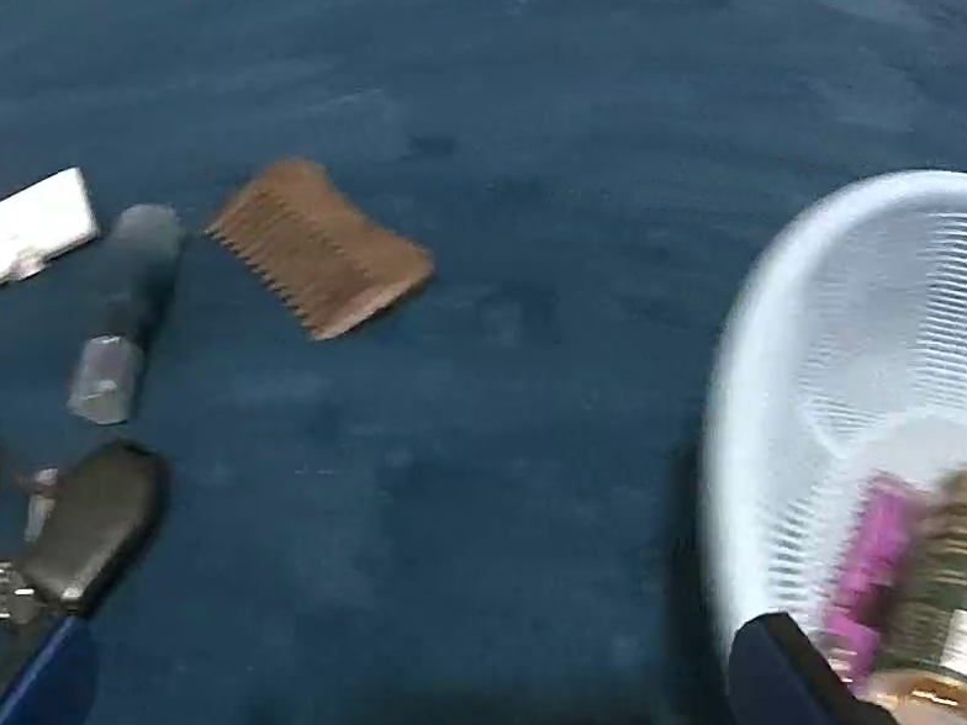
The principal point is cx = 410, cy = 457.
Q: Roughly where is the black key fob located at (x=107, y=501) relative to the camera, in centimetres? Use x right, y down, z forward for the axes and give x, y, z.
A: -9.9, 2.7, 23.9
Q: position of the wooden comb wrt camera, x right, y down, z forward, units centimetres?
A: -4.5, -7.7, 29.6
